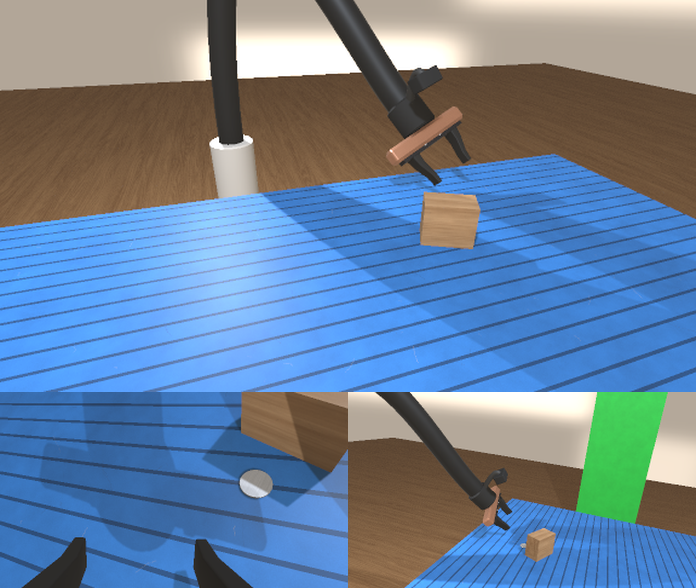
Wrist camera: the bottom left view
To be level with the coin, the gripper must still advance 1.7 in.
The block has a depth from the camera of 5.1 in.
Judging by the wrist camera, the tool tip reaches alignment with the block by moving up.
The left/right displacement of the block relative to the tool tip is 3.7 in right.
